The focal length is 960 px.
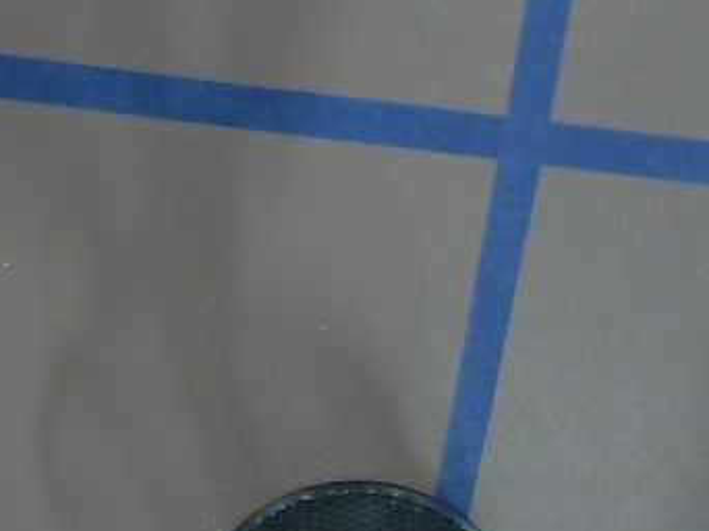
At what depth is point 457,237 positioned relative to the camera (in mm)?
231

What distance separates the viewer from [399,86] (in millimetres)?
221

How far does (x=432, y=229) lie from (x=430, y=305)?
19 millimetres

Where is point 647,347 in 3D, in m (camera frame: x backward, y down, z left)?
(-0.240, 0.020, -0.071)

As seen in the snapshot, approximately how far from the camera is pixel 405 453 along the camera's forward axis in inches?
9.63

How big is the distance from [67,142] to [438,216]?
8.8cm

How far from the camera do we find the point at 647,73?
0.223 m

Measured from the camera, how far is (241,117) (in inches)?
8.68

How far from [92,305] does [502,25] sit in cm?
11.6

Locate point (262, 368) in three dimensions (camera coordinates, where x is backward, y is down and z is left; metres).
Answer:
(-0.237, 0.025, 0.023)

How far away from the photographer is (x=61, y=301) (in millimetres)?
230

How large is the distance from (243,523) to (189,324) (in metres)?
0.055

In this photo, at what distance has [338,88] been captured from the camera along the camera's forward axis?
0.220 m

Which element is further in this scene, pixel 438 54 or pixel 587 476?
pixel 587 476

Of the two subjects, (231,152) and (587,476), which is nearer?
(231,152)

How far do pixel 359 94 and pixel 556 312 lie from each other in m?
0.071

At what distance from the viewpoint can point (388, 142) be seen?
22.4 cm

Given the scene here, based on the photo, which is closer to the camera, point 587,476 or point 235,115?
point 235,115

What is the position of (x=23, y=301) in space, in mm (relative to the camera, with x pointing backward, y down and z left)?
(-229, 9, 81)

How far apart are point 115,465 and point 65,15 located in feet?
0.364

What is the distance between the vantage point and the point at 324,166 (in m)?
0.225
